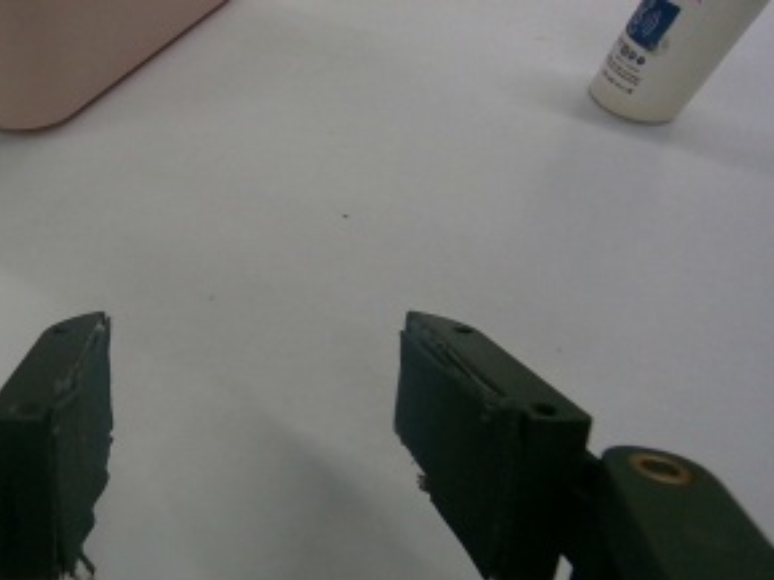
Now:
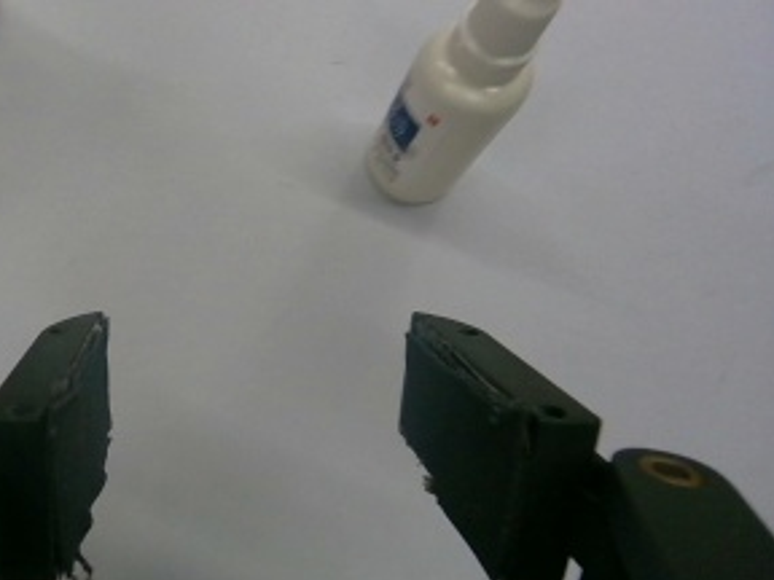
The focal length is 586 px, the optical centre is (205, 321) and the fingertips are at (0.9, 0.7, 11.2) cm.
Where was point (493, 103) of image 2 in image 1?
out of view
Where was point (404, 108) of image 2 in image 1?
[659, 0]
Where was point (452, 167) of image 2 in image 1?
[701, 67]
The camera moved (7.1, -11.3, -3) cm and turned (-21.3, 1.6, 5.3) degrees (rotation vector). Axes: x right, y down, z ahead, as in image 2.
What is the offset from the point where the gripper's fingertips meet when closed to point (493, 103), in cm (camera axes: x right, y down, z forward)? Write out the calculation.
In image 1: out of view, so can't triangulate
Estimated depth ≈ 14.7 cm
Right of the camera = (x - centre x) · depth / focal length = (493 - 205) · 14.7 / 586 = 7.2 cm
Down from the camera = (y - centre y) · depth / focal length = (103 - 321) · 14.7 / 586 = -5.5 cm
Offset = (right, down, depth) - fingertips = (7.2, -5.5, 14.7) - (0.9, 0.7, 11.2) = (6.3, -6.2, 3.5) cm
Between the fingers? no
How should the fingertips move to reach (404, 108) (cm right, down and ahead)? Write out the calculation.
In image 1: (659, 0)
Lens distortion: small
Corrected for the turn = (659, 0) rotated by (21.3, -1.6, -5.3) degrees = (744, -426)
Disparity in y = -426 - 108 = -534 px
Pixels from centre = -426 - 321 = -747 px
Depth = (focal length · move down - pixels from centre · move ahead) / disparity = (586 · (-11.3) - (-747) · (-3)) / (-534) = (-6621.8 - 2241) / (-534) = -8862.8 / (-534) = 16.6 cm
Right of the camera = (x - centre x) · depth / focal length = (404 - 205) · 16.6 / 586 = 5.6 cm
Down from the camera = (y - centre y) · depth / focal length = (108 - 321) · 16.6 / 586 = -6.0 cm
Offset = (right, down, depth) - fingertips = (5.6, -6.0, 16.6) - (0.9, 0.7, 11.2) = (4.7, -6.7, 5.4) cm
Between the fingers? no
